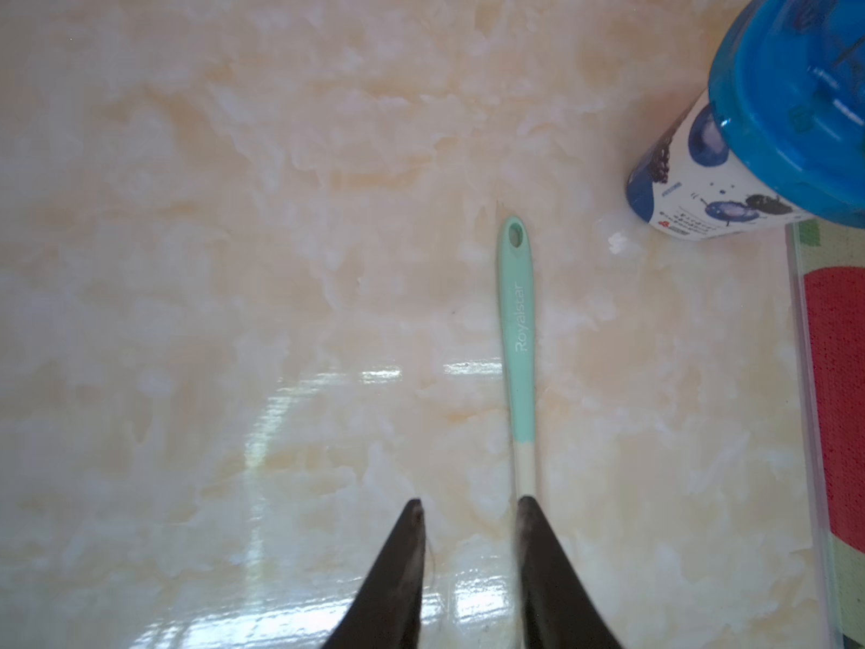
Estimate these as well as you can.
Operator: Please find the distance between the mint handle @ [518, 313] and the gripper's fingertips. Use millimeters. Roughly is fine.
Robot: around 125 millimetres
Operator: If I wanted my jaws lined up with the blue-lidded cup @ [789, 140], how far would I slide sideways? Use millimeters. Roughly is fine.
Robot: 110 millimetres to the right
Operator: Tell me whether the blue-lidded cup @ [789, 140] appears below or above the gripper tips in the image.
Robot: above
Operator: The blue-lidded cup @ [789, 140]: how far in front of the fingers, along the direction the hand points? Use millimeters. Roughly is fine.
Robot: around 75 millimetres
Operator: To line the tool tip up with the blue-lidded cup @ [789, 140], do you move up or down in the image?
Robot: up
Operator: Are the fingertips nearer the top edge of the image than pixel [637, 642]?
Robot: yes
